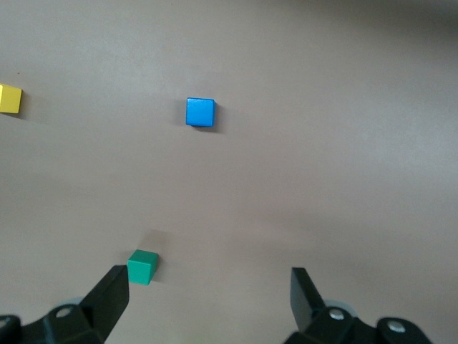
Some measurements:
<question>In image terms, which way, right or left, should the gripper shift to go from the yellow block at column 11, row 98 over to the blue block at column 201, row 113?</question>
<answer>right</answer>
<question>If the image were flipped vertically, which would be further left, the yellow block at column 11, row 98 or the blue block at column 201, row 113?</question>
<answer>the yellow block</answer>
